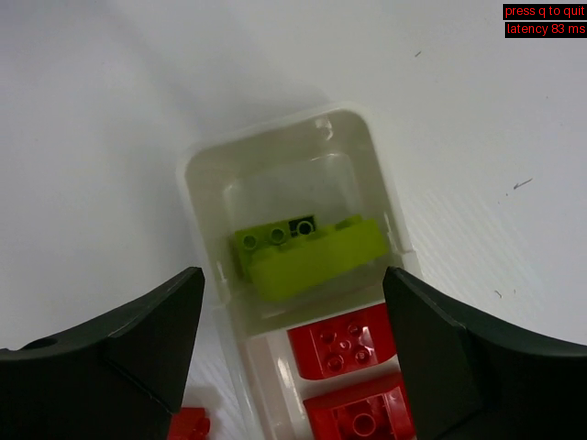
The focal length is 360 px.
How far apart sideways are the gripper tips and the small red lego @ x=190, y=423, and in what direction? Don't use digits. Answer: six centimetres left
